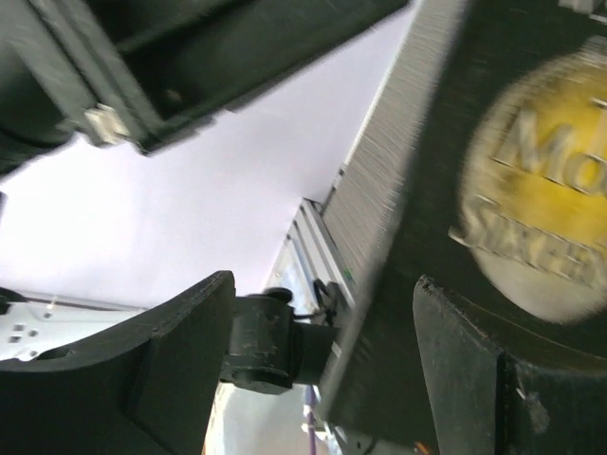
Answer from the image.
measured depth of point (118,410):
7 cm
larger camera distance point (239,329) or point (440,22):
Point (440,22)
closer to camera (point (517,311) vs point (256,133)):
Point (517,311)
